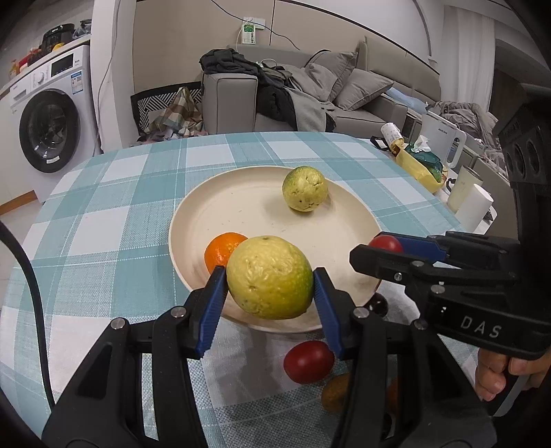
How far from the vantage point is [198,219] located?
0.230 metres

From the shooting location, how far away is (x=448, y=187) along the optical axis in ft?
1.918

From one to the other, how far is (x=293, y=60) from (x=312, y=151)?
5.841 feet

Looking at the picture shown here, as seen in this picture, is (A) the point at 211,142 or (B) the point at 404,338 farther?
(A) the point at 211,142

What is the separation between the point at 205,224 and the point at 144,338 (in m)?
0.170

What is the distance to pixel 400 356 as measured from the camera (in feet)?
0.200

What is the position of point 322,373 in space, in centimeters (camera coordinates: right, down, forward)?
(3.6, 10.7, 11.1)

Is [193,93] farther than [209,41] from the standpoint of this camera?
Yes

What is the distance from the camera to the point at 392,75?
1.898 meters

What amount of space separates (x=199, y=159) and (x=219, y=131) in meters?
0.807

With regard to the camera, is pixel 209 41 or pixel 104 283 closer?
pixel 104 283

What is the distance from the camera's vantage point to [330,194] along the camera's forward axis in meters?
0.278

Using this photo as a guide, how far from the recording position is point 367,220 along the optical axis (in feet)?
0.758

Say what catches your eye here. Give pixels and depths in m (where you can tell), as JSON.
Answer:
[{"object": "cream plate", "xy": [344, 220], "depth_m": 0.261}, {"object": "yellow bag", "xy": [418, 166], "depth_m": 0.536}, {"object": "yellow-green guava", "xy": [305, 187], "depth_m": 0.233}, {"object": "red tomato", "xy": [387, 242]}, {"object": "small yellow-brown fruit", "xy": [336, 393]}, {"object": "dark fruit", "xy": [377, 304], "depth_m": 0.154}]

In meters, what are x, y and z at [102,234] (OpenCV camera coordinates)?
(-0.213, 0.023, 0.207)

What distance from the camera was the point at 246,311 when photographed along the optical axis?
118 mm

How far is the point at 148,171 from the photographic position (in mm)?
322

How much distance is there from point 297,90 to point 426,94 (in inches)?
102.49
